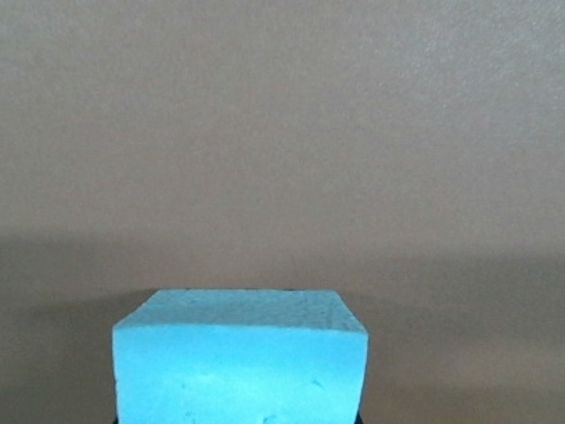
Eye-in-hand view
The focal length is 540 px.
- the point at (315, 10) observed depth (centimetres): 18.3
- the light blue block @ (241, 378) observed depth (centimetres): 12.0
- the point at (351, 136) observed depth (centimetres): 18.8
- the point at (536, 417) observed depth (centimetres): 20.4
